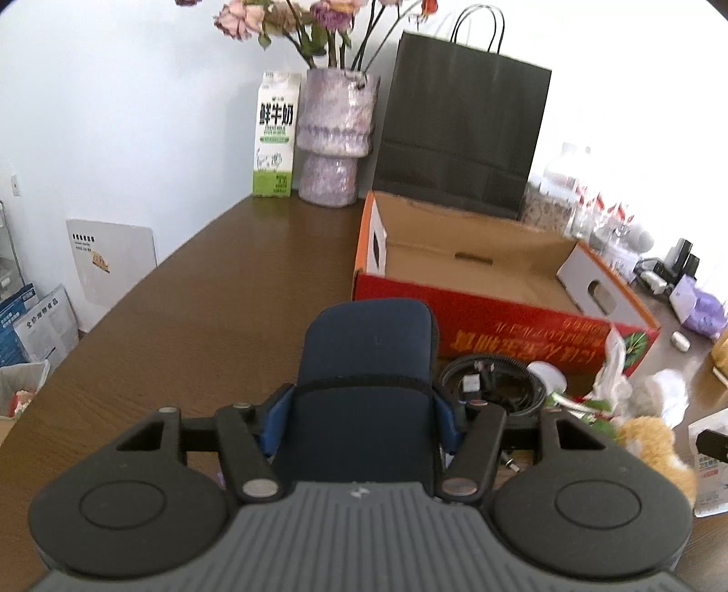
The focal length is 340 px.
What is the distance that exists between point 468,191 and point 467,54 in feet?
0.784

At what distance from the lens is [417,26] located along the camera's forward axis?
46.3 centimetres

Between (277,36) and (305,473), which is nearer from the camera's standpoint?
(305,473)

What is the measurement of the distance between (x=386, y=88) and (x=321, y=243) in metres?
0.333

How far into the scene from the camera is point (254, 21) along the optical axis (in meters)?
0.334

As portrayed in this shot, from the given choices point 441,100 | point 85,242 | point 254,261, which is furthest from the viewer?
point 85,242

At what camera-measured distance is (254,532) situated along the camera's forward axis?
4.5 cm

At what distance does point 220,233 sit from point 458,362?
357mm

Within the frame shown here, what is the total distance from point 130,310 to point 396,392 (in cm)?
28.7

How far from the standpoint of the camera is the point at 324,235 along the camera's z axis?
0.471 meters

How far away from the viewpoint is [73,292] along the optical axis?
3.158 ft

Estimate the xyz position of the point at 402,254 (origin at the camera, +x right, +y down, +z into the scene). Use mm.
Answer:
(56, -67, 446)

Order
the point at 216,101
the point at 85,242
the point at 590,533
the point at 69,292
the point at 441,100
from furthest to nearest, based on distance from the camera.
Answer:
1. the point at 69,292
2. the point at 85,242
3. the point at 216,101
4. the point at 441,100
5. the point at 590,533

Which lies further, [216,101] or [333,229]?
[216,101]

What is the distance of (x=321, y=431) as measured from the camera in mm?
119

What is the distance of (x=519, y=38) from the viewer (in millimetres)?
440

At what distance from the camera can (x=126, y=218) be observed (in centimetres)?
76.4

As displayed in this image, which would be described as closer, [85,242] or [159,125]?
[159,125]

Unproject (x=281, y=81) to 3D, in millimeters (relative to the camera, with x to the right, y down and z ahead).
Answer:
(-138, -388, 487)

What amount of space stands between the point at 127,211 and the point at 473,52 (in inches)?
35.57

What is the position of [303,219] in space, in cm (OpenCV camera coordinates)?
(-9.0, -13.4, 51.7)

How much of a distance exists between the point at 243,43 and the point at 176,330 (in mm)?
611

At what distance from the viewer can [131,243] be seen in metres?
0.804
